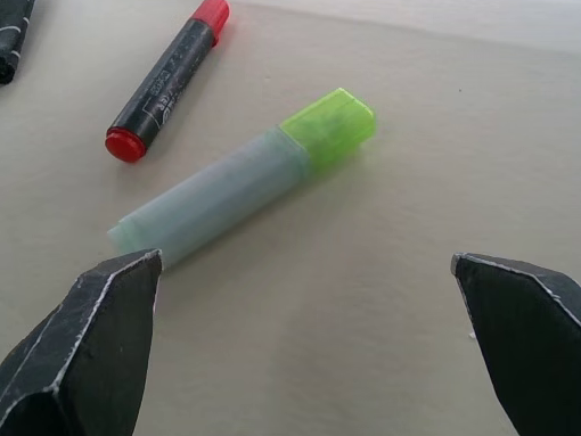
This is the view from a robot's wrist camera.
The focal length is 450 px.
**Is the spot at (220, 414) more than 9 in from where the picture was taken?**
No.

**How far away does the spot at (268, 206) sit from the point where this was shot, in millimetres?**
165 mm.

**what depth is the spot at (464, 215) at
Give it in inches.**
6.0 in.

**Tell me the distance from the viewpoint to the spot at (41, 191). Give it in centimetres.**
18.0 cm.

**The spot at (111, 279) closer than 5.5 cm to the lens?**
No.

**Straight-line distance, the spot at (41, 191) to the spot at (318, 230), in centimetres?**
11.6 cm.

